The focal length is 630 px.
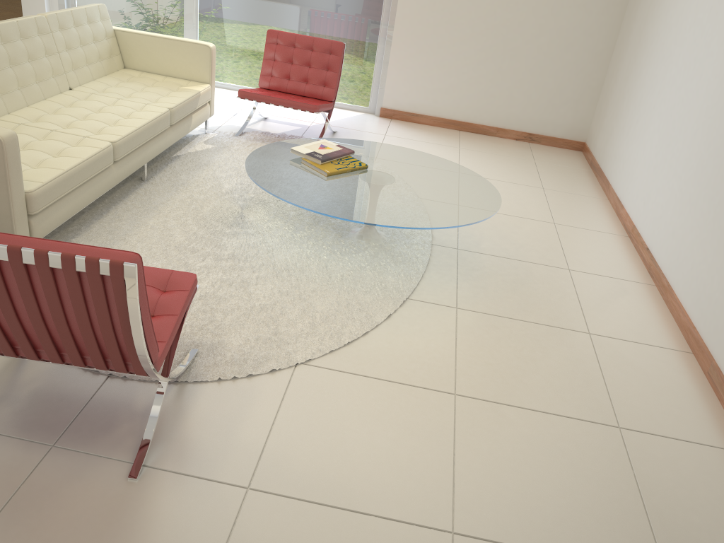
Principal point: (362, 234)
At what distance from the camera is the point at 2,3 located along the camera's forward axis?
907cm

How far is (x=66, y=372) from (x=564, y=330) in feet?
7.75

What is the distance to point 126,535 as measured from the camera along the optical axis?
1904mm

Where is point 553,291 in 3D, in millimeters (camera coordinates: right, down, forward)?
(1104, 330, 3614)

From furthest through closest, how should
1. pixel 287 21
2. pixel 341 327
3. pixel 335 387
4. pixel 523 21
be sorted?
pixel 287 21
pixel 523 21
pixel 341 327
pixel 335 387

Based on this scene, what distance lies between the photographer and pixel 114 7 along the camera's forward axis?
6375 mm

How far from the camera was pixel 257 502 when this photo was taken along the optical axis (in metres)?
2.07

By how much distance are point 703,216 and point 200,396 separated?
2.78m

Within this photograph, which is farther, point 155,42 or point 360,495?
point 155,42

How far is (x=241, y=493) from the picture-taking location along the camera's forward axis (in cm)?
209

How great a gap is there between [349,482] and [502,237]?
2377 millimetres

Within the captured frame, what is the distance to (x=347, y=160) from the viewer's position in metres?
3.86

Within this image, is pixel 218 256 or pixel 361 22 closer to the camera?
pixel 218 256

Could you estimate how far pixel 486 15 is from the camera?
5838 mm

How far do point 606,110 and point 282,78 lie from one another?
2932mm

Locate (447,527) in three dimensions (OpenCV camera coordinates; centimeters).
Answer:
(29, 97, 208)

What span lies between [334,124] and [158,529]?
14.7 feet

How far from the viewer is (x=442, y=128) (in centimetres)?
632

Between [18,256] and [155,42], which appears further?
[155,42]

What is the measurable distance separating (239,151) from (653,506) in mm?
3737

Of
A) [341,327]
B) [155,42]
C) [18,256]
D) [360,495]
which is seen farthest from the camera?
[155,42]

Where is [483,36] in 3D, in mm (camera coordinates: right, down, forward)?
(1147, -1874, 5921)

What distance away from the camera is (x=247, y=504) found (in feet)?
6.76
